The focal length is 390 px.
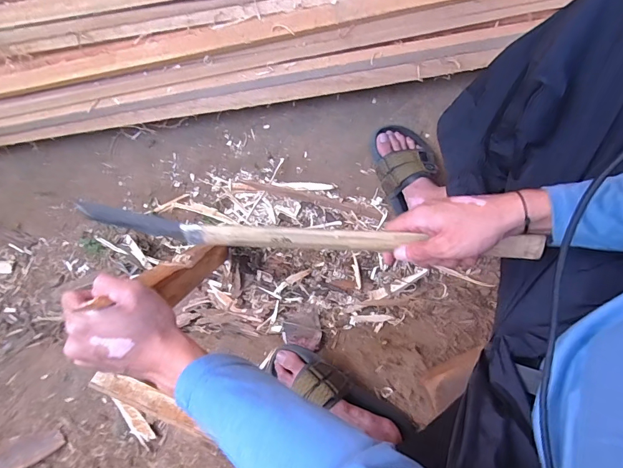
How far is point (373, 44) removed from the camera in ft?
2.078

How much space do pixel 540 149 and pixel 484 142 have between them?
11.2 cm

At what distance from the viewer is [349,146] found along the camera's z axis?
78.8 cm

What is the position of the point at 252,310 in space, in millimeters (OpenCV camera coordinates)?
(-117, 152, 763)

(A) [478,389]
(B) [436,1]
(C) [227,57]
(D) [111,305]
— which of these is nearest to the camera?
(D) [111,305]

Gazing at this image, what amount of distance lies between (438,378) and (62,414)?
0.668 meters

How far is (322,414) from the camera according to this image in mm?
331

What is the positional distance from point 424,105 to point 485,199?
0.452 m

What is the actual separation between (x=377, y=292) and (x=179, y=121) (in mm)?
533

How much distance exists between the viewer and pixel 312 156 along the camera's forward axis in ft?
2.615

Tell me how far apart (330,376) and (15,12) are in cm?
77.0

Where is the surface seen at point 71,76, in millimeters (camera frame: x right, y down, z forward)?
(-405, -265, 652)

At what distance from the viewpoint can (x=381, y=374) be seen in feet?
2.225

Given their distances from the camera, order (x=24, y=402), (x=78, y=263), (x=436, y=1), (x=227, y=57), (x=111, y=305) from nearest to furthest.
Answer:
(x=111, y=305), (x=436, y=1), (x=227, y=57), (x=24, y=402), (x=78, y=263)

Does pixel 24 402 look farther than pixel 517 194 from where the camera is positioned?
Yes

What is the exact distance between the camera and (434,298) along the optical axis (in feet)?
2.547

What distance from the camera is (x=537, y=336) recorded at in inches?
16.31

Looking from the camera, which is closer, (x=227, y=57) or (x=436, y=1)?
(x=436, y=1)

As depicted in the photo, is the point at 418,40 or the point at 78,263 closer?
the point at 418,40

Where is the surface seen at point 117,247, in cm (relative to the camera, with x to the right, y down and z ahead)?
(-41.9, 3.0, 83.5)

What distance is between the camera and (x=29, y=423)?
28.15 inches

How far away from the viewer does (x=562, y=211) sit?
0.361 meters

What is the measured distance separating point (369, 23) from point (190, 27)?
28.8 cm
